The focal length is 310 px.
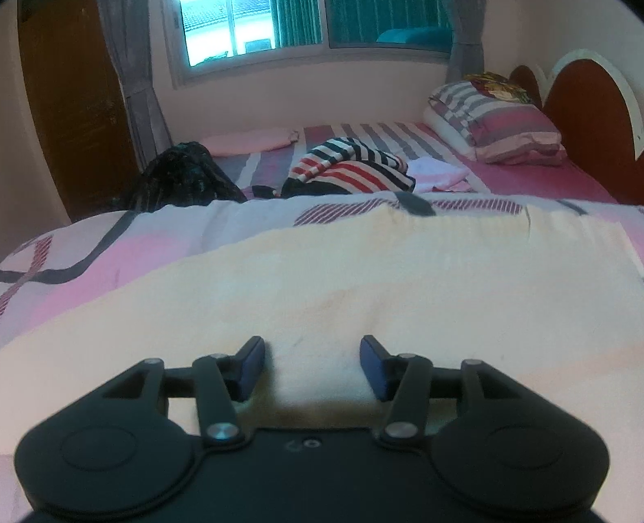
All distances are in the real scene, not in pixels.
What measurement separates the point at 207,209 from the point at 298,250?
13.3cm

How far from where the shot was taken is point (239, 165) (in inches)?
46.99

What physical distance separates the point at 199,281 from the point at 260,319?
0.204 feet

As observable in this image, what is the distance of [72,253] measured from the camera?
0.246m

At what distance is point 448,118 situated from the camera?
48.80 inches

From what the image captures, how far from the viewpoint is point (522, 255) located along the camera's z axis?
0.204 metres

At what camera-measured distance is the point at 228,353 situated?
0.153m

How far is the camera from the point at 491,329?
0.507ft

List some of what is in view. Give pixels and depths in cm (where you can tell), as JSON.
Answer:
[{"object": "cream garment", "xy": [362, 281], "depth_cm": 19.2}, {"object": "red headboard", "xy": [586, 110]}, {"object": "pink patterned bedspread", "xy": [97, 261], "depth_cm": 23.4}, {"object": "striped pillow", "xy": [496, 118], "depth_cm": 98.6}, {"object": "black bag", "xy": [182, 179], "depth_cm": 60.5}]

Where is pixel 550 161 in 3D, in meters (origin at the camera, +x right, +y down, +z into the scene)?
(1.002, -0.446, 0.989)

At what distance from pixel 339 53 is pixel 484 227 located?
159.0 cm

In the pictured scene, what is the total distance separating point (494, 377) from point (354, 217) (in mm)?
192

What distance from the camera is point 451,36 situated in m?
1.318

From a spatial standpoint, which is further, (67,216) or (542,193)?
(67,216)

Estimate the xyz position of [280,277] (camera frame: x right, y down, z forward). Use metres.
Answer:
(-0.028, 0.011, 0.200)

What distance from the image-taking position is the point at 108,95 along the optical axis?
124.3 cm

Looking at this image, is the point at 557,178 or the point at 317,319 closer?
the point at 317,319

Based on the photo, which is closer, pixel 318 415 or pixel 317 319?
pixel 318 415
